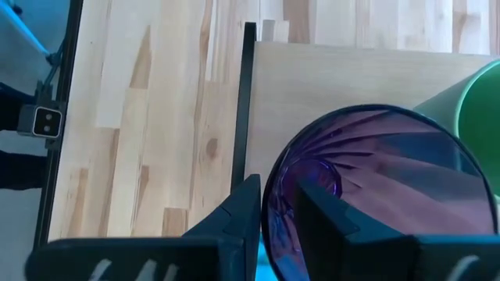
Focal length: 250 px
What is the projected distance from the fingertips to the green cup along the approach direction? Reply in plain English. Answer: 3.2 in.
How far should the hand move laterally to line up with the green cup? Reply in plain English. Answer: 5.8 in to the right, roughly.
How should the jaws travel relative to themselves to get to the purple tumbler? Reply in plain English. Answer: Head 1.9 in to the right, 0.3 in up and 0.8 in forward.
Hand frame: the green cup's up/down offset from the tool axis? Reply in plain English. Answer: About 0.9 in up.
